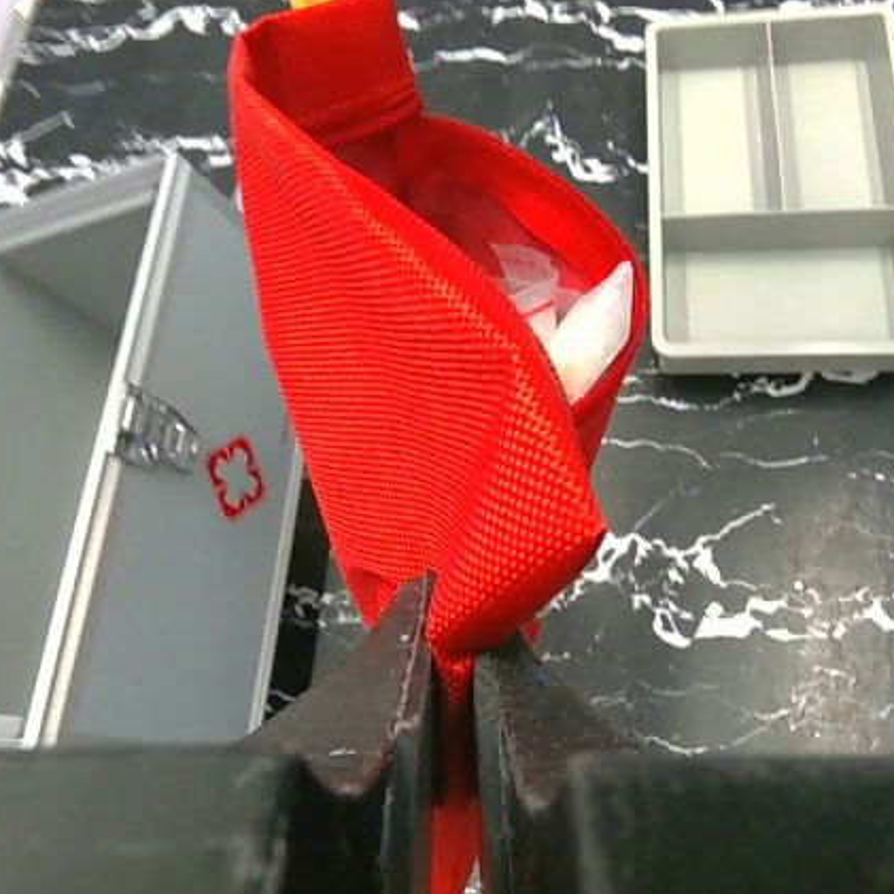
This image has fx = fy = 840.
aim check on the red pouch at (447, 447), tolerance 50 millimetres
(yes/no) yes
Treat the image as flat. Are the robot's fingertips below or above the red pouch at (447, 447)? below
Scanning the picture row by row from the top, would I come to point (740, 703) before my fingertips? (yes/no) no
